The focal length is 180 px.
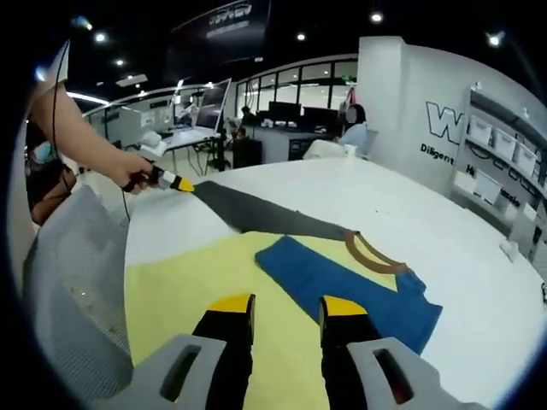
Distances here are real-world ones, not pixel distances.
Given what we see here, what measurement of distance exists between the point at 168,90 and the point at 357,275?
7.25 metres

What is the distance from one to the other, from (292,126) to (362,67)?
5.013 feet

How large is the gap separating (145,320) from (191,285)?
0.305 feet

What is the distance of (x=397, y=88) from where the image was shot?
5.328 feet

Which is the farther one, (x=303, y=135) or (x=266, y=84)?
(x=266, y=84)

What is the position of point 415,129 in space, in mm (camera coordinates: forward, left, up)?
(1795, -1802, 1160)

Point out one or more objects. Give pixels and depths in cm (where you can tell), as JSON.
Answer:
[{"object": "blue panel", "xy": [342, 286], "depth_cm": 24.4}, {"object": "dark grey sheet", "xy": [256, 213], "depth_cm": 40.7}, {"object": "tan collar band", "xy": [372, 254]}, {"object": "yellow garment", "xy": [188, 299], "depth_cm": 20.6}]

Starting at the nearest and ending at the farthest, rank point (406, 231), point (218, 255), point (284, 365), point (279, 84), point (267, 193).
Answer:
1. point (284, 365)
2. point (218, 255)
3. point (406, 231)
4. point (267, 193)
5. point (279, 84)

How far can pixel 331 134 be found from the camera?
2.35 meters

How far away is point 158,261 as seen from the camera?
252 mm

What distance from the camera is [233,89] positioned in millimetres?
5278

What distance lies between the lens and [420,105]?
1.60m

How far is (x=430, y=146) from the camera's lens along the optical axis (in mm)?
1716

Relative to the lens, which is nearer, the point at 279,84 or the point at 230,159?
the point at 230,159

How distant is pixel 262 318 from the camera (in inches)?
7.83

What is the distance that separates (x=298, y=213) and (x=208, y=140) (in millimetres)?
485

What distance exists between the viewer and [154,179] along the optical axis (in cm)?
35.7

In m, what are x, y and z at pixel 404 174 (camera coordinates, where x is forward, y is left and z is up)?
(2.144, -1.728, 0.565)
